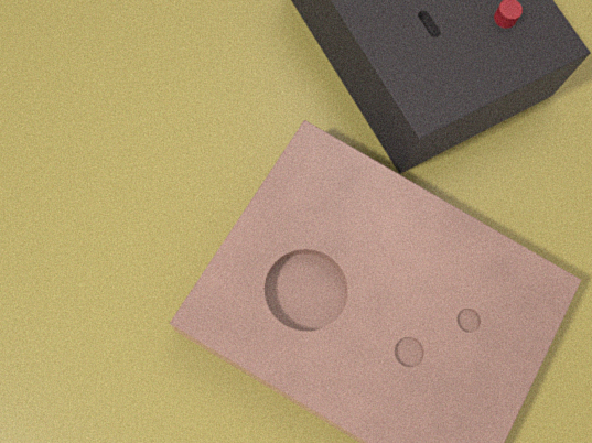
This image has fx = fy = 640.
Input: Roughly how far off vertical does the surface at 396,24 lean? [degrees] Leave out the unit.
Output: 90
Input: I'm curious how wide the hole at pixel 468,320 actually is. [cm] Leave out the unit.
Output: 1.2
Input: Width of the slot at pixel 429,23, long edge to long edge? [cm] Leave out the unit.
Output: 0.6
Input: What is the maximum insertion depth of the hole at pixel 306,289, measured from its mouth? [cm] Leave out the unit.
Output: 0.9
